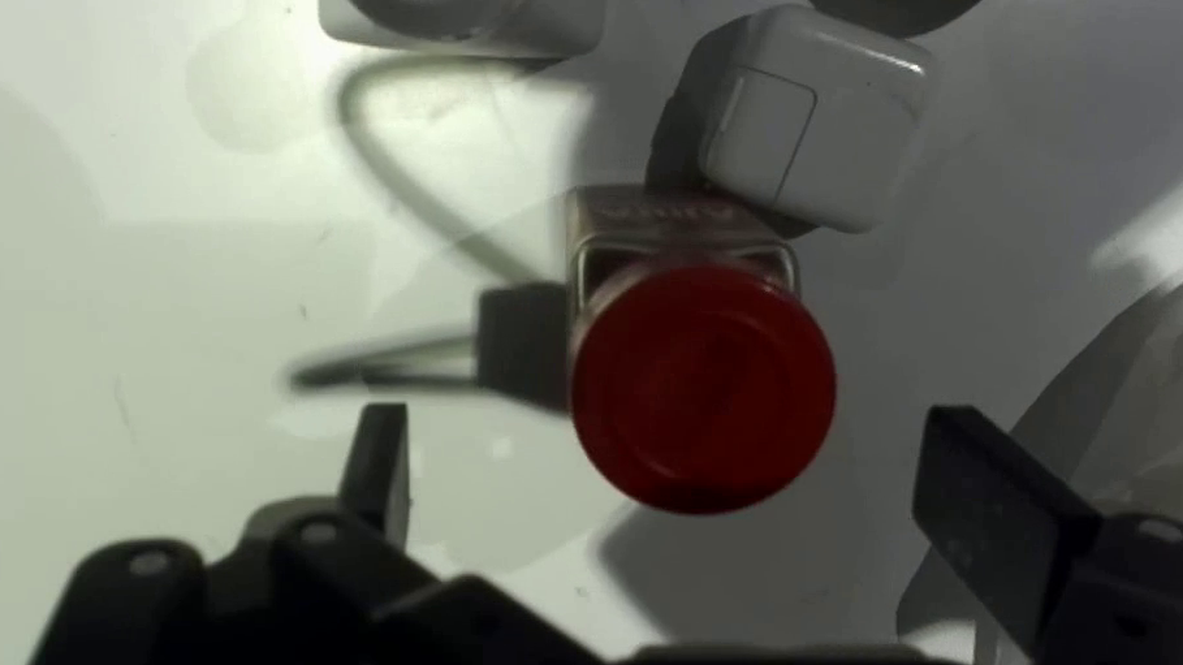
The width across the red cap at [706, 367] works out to 4.3 cm.
